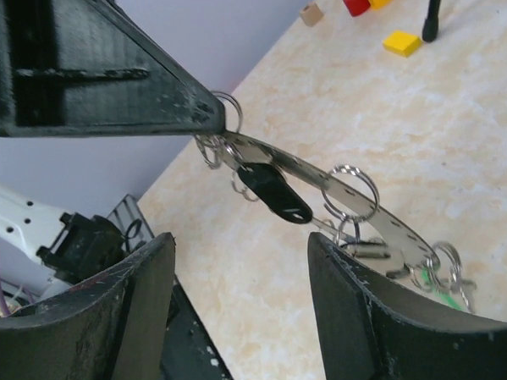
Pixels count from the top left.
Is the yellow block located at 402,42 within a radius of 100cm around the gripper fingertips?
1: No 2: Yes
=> 2
